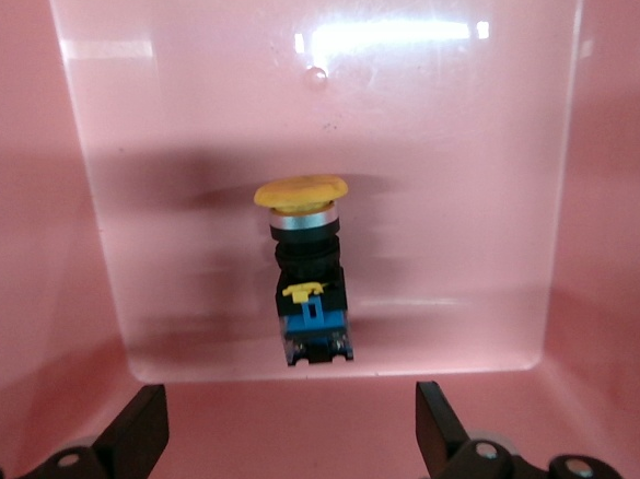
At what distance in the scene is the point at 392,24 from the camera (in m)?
0.171

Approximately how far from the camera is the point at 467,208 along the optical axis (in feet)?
0.640

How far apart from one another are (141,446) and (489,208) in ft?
0.549

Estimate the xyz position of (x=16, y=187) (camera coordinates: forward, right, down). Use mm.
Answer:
(157, -114, -19)

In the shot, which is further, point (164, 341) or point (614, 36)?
point (164, 341)

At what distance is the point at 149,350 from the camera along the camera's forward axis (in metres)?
0.224

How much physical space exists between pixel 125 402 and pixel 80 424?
28mm

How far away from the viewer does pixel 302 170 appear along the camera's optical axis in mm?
192

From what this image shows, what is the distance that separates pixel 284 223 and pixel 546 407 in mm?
151

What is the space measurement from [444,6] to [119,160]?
0.508ft

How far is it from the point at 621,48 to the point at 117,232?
22.2cm

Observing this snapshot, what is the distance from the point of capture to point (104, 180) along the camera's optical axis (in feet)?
0.641

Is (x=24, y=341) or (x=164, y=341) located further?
(x=164, y=341)

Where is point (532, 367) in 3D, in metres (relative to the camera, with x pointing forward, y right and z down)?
(0.220, 0.111, 0.067)

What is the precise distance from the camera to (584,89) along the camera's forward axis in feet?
0.557

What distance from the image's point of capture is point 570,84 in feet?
0.578

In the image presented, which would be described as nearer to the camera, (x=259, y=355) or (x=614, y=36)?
(x=614, y=36)

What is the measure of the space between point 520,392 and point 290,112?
0.571ft

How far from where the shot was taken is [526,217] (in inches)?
7.69

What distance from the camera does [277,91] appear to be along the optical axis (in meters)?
0.181

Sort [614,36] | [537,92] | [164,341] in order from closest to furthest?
1. [614,36]
2. [537,92]
3. [164,341]

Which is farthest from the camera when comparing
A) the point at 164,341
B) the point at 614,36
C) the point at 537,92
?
the point at 164,341

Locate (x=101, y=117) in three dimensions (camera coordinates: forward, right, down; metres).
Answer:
(0.186, -0.097, -0.054)
